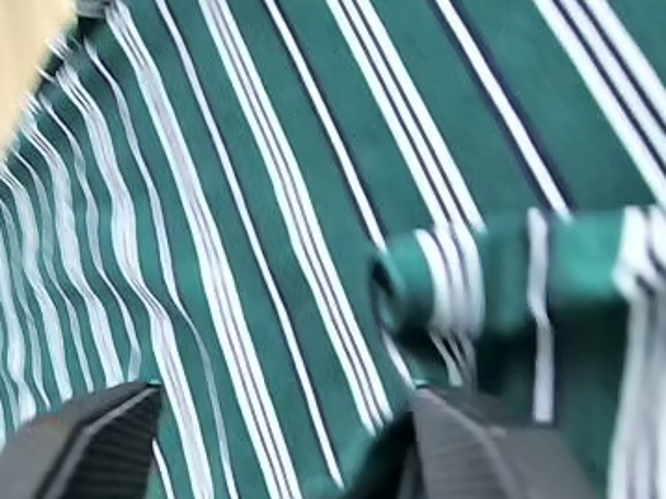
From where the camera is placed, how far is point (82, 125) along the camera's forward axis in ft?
0.728

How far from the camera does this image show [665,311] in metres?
0.103

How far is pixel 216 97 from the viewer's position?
0.179m

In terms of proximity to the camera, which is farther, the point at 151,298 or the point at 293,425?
the point at 151,298

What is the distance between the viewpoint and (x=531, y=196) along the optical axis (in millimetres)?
121

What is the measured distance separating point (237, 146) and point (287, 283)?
1.87 inches

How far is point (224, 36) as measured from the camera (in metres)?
0.181

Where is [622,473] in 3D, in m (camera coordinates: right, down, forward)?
(0.052, 0.041, 0.104)

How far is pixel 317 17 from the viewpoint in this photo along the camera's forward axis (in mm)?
160

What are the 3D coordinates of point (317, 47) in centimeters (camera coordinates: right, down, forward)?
(-0.5, -5.3, 15.9)

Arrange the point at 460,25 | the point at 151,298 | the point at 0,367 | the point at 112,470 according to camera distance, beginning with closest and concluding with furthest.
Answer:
the point at 112,470
the point at 460,25
the point at 151,298
the point at 0,367

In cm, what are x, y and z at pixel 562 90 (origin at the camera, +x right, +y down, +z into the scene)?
(4.5, -3.1, 12.3)

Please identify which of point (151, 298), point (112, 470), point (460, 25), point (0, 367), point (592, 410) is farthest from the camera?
point (0, 367)

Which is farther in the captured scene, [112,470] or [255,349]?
[255,349]

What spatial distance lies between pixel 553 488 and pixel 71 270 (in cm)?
20.1

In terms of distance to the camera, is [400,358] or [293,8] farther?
[293,8]

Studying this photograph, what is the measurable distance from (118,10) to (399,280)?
0.539 ft

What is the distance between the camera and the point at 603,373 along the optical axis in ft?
0.355

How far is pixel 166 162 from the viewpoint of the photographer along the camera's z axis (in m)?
0.189

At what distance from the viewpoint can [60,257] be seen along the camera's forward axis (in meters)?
0.222

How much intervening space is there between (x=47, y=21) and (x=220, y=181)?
150 mm

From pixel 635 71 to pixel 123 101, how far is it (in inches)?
6.37
